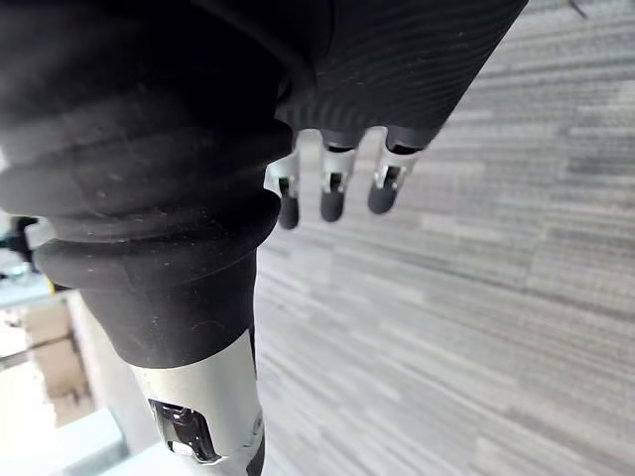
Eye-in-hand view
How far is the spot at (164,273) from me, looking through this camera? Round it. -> About 5 centimeters
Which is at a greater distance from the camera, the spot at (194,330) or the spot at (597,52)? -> The spot at (597,52)
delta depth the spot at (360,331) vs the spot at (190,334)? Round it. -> About 76 centimeters
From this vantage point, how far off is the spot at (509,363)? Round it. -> About 57 centimeters
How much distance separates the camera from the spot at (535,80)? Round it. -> About 46 centimeters
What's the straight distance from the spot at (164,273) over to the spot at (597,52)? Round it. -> About 61 centimeters
